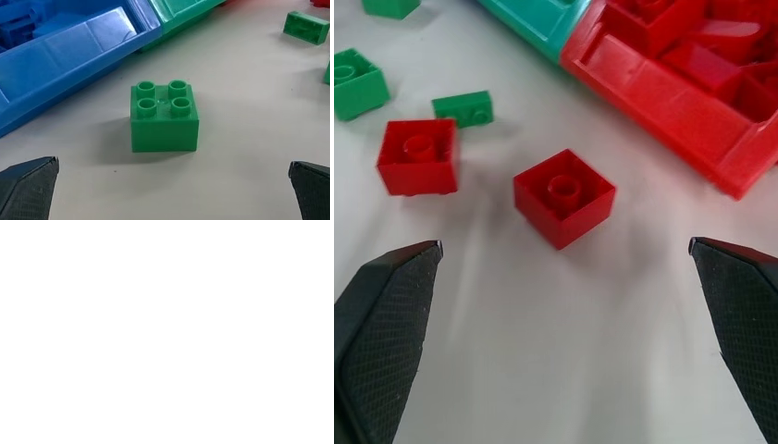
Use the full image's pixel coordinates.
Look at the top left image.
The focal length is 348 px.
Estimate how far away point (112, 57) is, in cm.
18.3
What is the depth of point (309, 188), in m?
0.092
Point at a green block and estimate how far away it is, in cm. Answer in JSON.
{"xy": [165, 114], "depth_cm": 16.1}
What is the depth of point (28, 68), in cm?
15.4
